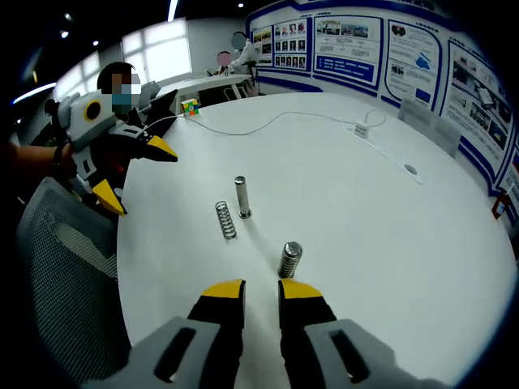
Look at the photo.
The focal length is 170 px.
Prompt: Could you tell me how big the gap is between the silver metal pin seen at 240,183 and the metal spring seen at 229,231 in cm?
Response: 1.0 cm

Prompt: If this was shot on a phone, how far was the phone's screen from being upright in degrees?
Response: 45 deg

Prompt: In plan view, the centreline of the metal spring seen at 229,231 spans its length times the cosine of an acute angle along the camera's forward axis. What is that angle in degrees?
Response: 20 deg

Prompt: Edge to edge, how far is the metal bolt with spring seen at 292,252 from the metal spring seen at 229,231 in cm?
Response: 6.6 cm

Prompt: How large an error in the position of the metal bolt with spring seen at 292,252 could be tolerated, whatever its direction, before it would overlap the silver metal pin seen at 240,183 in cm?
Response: 8.0 cm

